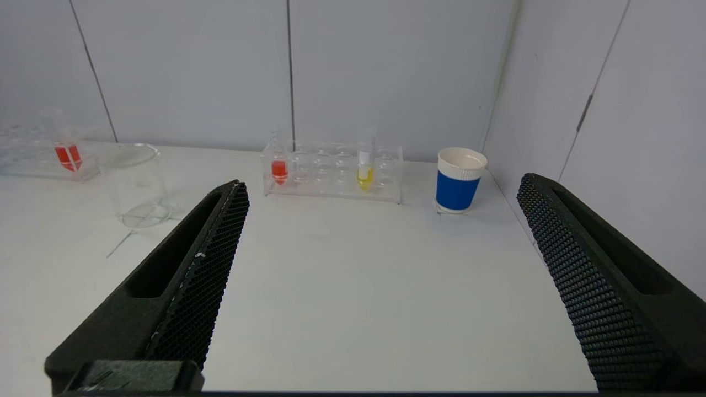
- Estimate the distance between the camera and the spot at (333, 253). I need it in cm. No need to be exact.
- Looks like 50 cm.
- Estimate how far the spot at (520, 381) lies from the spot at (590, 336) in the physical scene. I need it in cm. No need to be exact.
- Looks like 32 cm.
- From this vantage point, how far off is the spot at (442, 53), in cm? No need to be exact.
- It's roughly 67 cm from the lens.
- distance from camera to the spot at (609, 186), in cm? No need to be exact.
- 38 cm from the camera.
